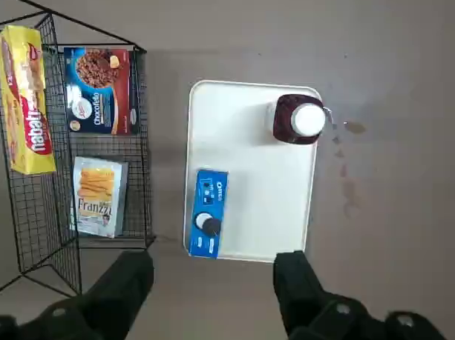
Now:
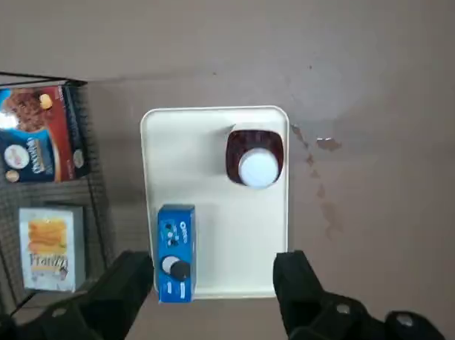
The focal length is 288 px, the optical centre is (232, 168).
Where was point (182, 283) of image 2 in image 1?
[212, 239]
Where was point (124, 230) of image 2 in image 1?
[162, 189]
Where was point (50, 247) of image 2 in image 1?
[98, 194]
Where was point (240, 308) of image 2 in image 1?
[258, 273]
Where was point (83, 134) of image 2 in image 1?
[138, 96]
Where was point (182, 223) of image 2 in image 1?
[219, 183]
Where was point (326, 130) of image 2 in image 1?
[354, 114]
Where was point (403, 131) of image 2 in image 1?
[424, 122]
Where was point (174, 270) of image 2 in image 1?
[205, 225]
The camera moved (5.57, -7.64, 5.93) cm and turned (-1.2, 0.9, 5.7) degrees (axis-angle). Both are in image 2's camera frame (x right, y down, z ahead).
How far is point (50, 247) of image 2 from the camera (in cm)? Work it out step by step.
Same point in image 1: (98, 194)
Lens distortion: small
Corrected for the turn = (98, 194) rotated by (1.2, -0.9, -5.7) degrees = (96, 202)
Parallax in x = 96 - 50 = 46 px
Pixels from centre = 96 - 232 = -136 px
Depth = (focal length * move right - pixels from centre * move ahead) / parallax = (288 * 5.57 - (-136) * 5.93) / 46 = (1604.16 - (-806.48)) / 46 = 2410.64 / 46 = 52.4 cm
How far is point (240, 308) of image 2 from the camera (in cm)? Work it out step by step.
Same point in image 1: (258, 273)
Lens distortion: small
Corrected for the turn = (258, 273) rotated by (1.2, -0.9, -5.7) degrees = (263, 263)
Parallax in y = 263 - 308 = -45 px
Pixels from centre = 263 - 168 = 95 px
Depth = (focal length * move down - pixels from centre * move ahead) / parallax = (288 * (-7.64) - 95 * 5.93) / (-45) = (-2200.32 - 563.35) / (-45) = -2763.67 / (-45) = 61.4 cm
